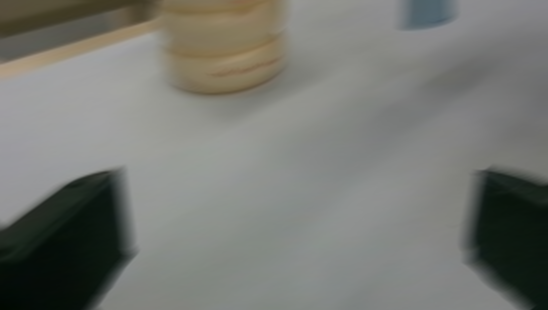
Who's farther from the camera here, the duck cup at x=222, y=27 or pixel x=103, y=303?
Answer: Probably the duck cup at x=222, y=27.
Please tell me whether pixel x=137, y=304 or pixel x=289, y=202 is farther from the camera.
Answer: Pixel x=289, y=202 sits farther back.
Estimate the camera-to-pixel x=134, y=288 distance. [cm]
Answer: Somewhere near 15.9 cm.
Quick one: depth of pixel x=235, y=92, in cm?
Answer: 28.7 cm.
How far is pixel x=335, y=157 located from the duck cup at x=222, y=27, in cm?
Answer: The distance is about 12.1 cm.
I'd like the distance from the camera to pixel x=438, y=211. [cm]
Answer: It's 19.0 cm away.
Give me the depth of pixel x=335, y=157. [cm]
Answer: I'd say 22.5 cm.
